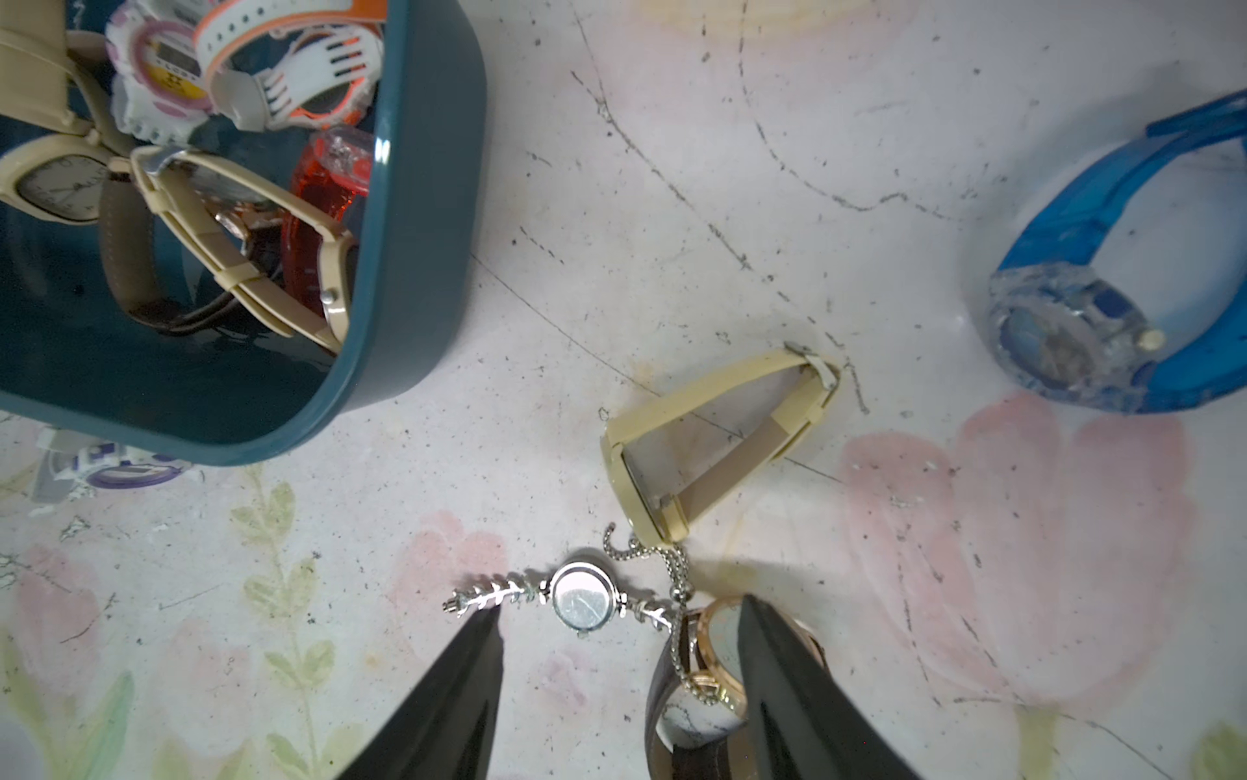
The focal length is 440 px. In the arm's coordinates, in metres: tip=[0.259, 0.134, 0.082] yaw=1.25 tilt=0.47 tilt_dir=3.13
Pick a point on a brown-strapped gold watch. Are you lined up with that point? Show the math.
Brown-strapped gold watch: pixel (708, 649)
Going straight down, the gripper lands at: (639, 555)
Offset right in the picture ≈ 0.021 m
Offset up in the picture ≈ -0.028 m
Picture right, in the arm's axes = (cos(yaw), sin(yaw)) = (cos(1.25), sin(1.25)) = (0.315, 0.949)
Picture up, in the arm's axes = (-sin(yaw), cos(yaw)) = (-0.949, 0.315)
Move = offset right · picture right + offset up · picture up = 0.021 · (0.315, 0.949) + (-0.028) · (-0.949, 0.315) = (0.033, 0.011) m
Target = tip + move = (0.259, 0.134) + (0.033, 0.011) = (0.292, 0.145) m
Distance to move = √(0.033² + 0.011²) = 0.035 m
Lined up (within 0.02 m)? 0.035 ≥ 0.02, so no
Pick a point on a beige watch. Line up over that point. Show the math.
Beige watch: pixel (715, 439)
Going straight down, the gripper lands at: (639, 555)
Offset right in the picture ≈ 0.025 m
Offset up in the picture ≈ 0.030 m
Picture right, in the arm's axes = (cos(yaw), sin(yaw)) = (cos(1.25), sin(1.25)) = (0.315, 0.949)
Picture up, in the arm's axes = (-sin(yaw), cos(yaw)) = (-0.949, 0.315)
Move = offset right · picture right + offset up · picture up = 0.025 · (0.315, 0.949) + 0.030 · (-0.949, 0.315) = (-0.021, 0.033) m
Target = tip + move = (0.259, 0.134) + (-0.021, 0.033) = (0.238, 0.167) m
Distance to move = √((-0.021)² + 0.033²) = 0.039 m
Lined up already (within 0.02 m)? 0.039 ≥ 0.02, so no
